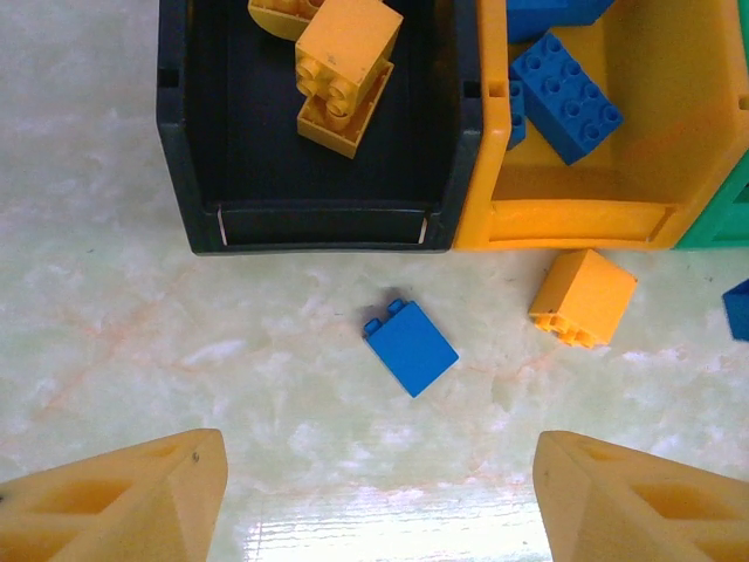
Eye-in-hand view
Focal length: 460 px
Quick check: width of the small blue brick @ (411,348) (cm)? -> 4.0 centimetres
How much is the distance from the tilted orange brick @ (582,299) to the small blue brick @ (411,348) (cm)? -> 8.9 centimetres
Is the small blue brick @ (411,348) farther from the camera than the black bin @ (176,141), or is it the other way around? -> the small blue brick
